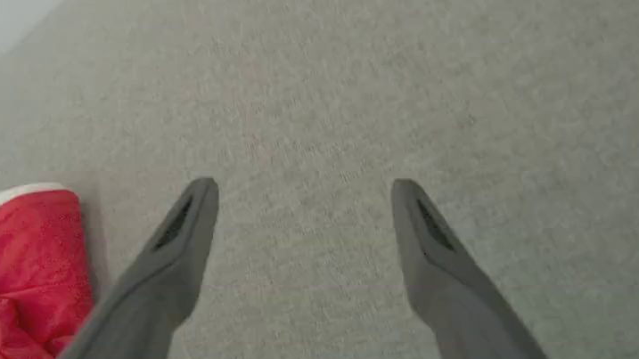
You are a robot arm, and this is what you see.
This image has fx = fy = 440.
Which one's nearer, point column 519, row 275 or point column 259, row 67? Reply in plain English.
Point column 519, row 275 is closest.
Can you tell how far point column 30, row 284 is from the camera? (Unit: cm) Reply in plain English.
I'd say 23.8 cm.
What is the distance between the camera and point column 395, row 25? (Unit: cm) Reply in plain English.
20.7 cm or so.
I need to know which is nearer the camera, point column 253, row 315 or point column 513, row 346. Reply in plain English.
I'd say point column 513, row 346.
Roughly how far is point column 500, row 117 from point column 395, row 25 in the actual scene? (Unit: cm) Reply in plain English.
Looks like 7.0 cm.
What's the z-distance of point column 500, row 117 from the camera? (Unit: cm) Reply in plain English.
Around 17.2 cm.
